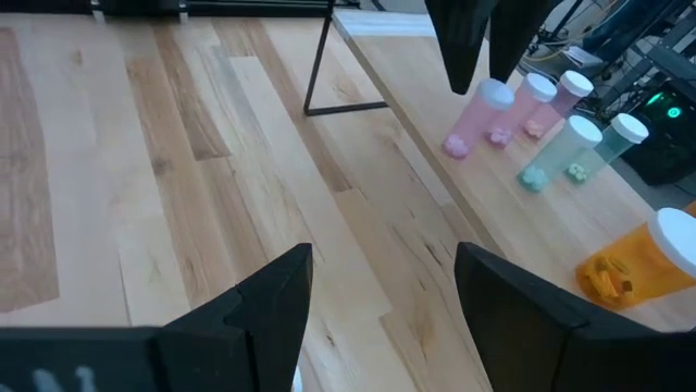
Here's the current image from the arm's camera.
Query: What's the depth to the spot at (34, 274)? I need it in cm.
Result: 28.3
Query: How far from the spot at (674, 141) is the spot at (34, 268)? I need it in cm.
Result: 275.7
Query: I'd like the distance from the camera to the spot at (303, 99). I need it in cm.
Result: 50.4
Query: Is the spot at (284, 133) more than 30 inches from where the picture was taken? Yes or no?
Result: no
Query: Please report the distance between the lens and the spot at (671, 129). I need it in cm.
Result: 202.1
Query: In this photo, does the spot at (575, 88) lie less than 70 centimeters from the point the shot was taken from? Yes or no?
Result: yes
